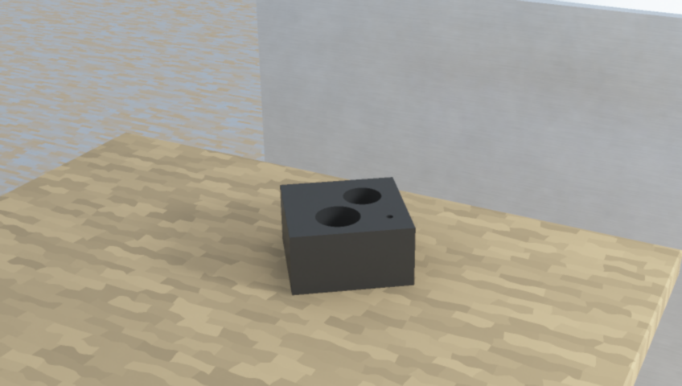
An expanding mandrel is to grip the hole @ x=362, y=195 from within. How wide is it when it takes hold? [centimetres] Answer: About 3.8 cm
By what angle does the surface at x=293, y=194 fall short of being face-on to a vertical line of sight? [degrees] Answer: About 0 deg
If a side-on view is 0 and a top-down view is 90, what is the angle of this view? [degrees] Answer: About 26 deg
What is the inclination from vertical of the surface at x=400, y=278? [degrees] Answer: About 0 deg
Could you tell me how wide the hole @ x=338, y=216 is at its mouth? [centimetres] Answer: About 4.2 cm
